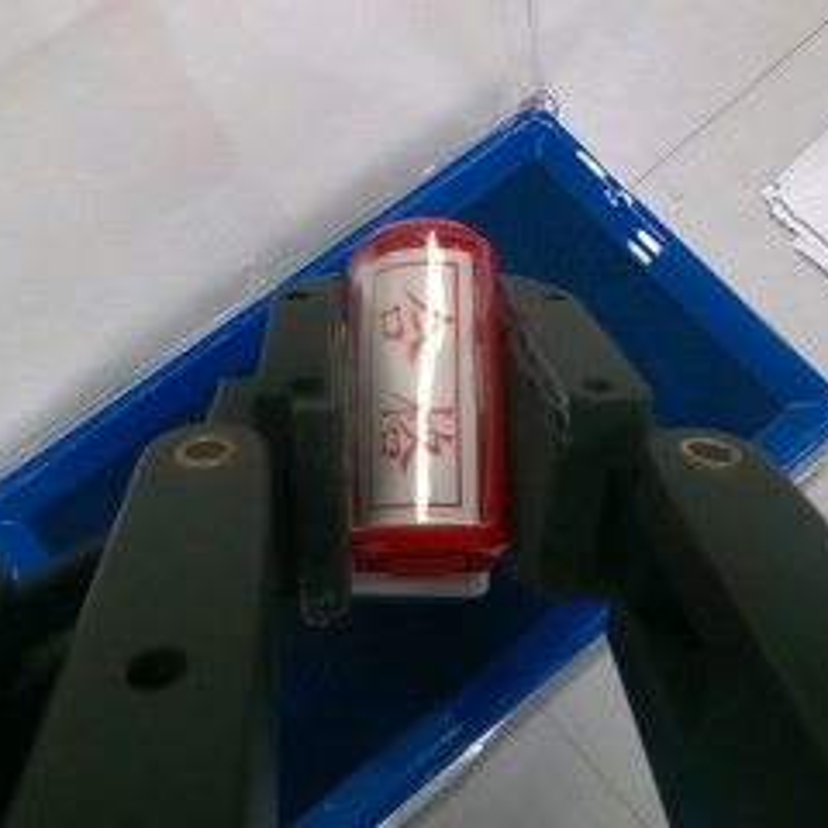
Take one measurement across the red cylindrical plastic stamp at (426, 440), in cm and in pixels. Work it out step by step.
True size ≈ 4.9 cm
Edges: (421, 222), (430, 577)
Size in pixels = √((430 - 421)² + (577 - 222)²) = 355 px
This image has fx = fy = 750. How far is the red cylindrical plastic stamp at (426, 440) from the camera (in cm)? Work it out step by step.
Depth = focal length × true size / size in pixels = 750 × 4.9 / 355 = 10.4 cm
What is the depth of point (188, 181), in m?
0.167
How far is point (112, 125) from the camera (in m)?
0.172
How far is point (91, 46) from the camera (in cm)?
17.9
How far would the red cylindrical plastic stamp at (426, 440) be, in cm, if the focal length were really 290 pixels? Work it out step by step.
Depth = focal length × true size / size in pixels = 290 × 4.9 / 355 = 4.0 cm
